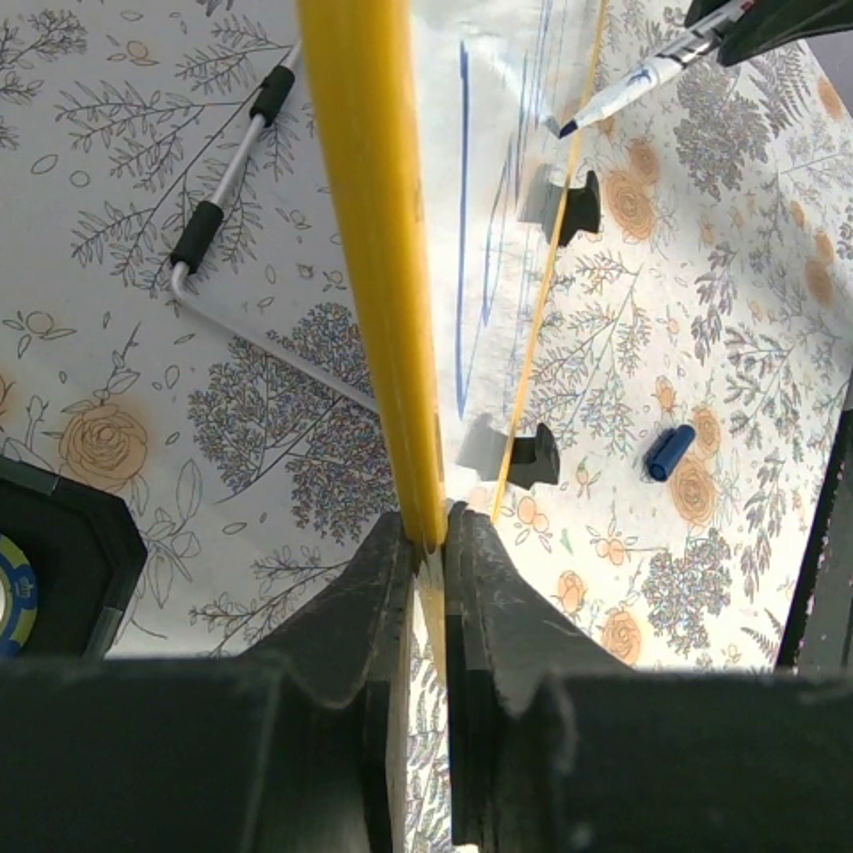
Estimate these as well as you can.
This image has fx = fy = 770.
Input: Is the pointing axis of your fingers within 3.7 cm of the marker at x=663, y=66?
Output: no
Input: what is distance of the marker at x=663, y=66 to the camera
(in centimetres)
Output: 24.1 cm
